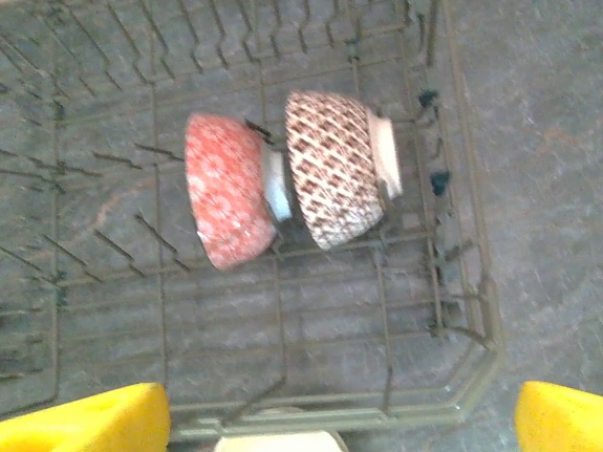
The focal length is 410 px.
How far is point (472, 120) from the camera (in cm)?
37.7
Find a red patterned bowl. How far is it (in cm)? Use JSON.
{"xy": [222, 151], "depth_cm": 26.2}
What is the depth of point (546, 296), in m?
0.346
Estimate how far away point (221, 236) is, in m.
0.271
